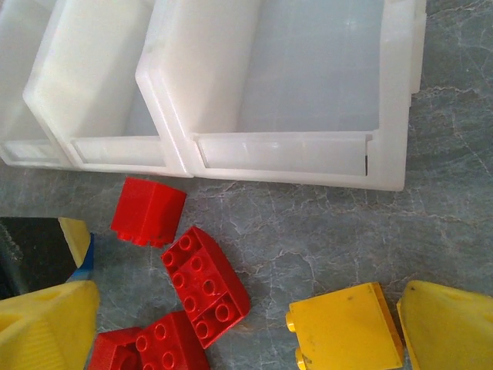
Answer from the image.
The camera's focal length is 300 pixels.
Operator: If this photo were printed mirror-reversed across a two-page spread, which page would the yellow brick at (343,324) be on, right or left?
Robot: left
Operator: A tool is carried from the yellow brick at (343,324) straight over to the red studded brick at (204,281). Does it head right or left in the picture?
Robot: left
